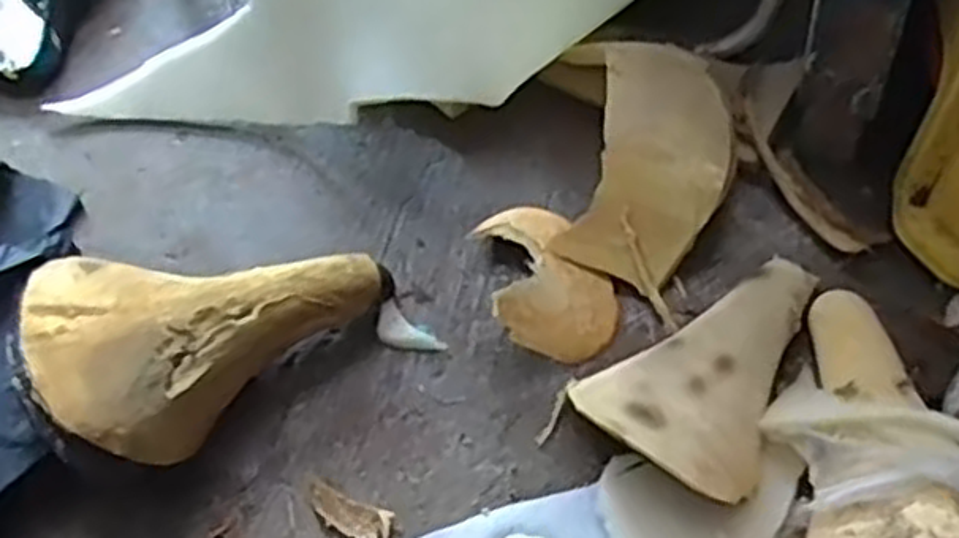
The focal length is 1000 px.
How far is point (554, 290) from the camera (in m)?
0.67
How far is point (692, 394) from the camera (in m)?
0.61
